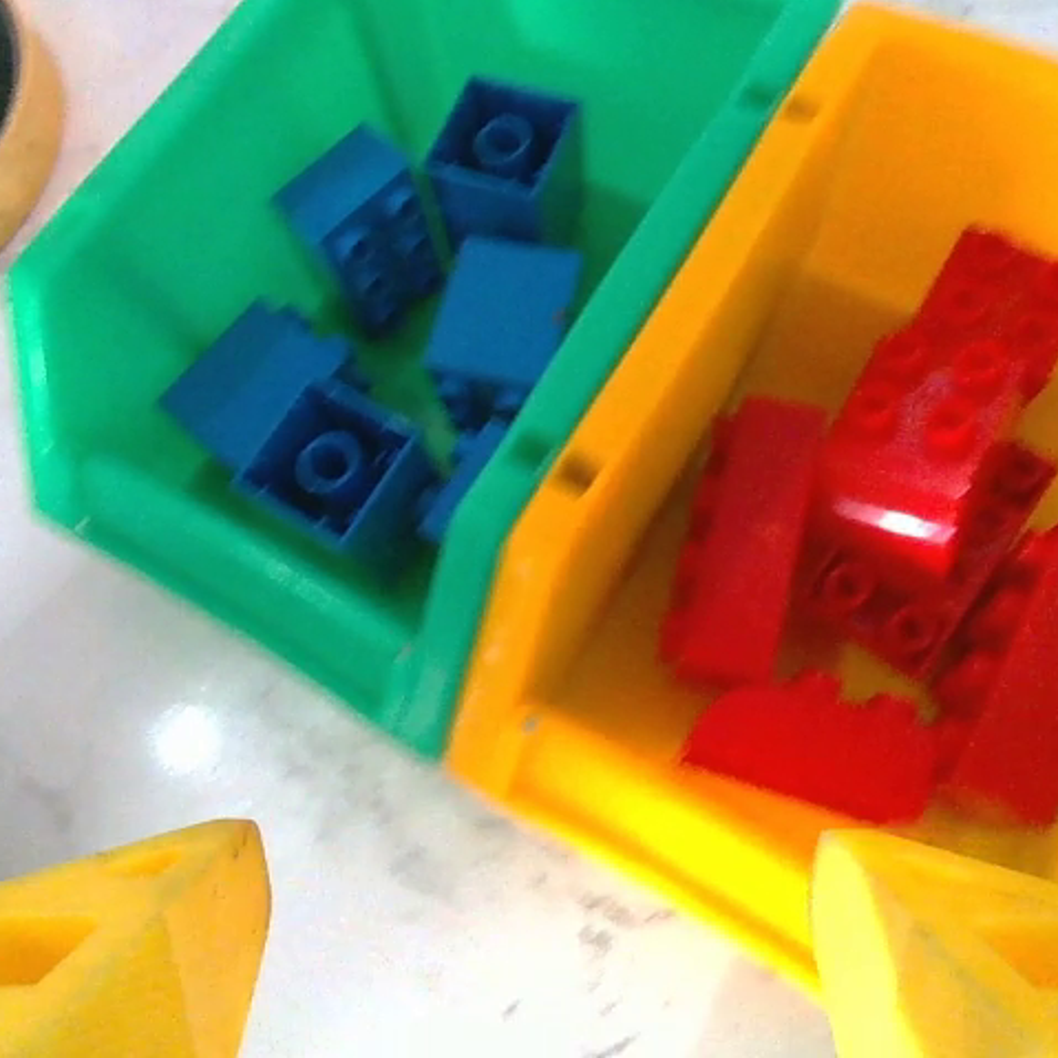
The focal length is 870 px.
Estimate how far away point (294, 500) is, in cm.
19.7
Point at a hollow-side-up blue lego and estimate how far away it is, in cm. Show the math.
Position in the image: (502, 162)
Endpoints: (501, 81), (506, 238)
Size in the image = sqrt((506 - 501)^2 + (238 - 81)^2) = 157 px
True size ≈ 4.0 cm
Distance = focal length * true size / size in the image = 870 * 4.0 / 157 = 22.2 cm
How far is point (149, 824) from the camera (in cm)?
21.7
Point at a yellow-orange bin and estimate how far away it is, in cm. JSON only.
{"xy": [919, 129], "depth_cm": 18.8}
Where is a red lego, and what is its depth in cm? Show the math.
Position in the image: (723, 626)
Endpoints: (710, 682), (775, 402)
Size in the image = sqrt((775 - 710)^2 + (682 - 402)^2) = 287 px
True size ≈ 6.5 cm
Distance = focal length * true size / size in the image = 870 * 6.5 / 287 = 19.7 cm
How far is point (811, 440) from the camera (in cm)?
19.3
